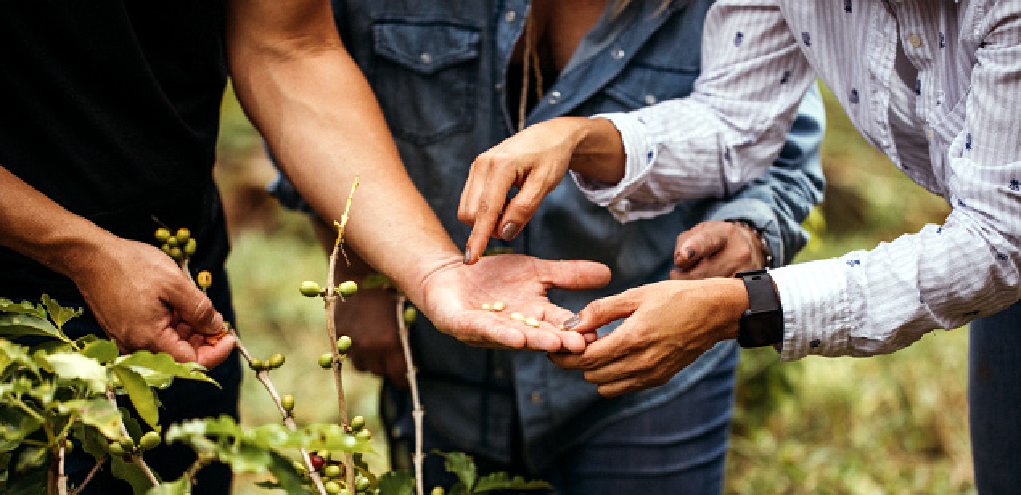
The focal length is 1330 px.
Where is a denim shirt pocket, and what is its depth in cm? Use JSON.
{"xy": [425, 76], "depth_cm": 151.3}
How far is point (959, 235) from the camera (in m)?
1.186
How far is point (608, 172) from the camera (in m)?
1.397
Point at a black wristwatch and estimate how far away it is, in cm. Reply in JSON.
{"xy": [761, 310], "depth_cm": 122.8}
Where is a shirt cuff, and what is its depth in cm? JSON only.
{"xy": [814, 309], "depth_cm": 122.3}
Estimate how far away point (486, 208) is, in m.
1.236
